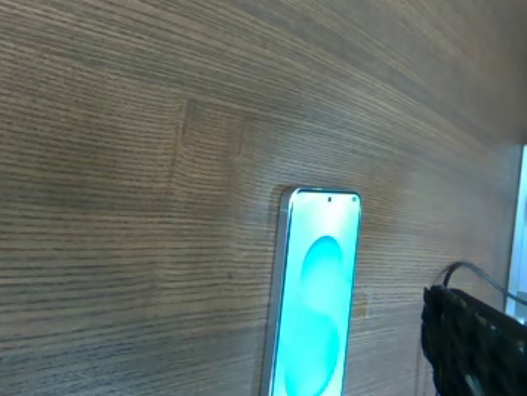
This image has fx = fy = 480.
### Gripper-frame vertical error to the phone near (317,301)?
down by 126 mm

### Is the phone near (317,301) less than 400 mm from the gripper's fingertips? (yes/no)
yes

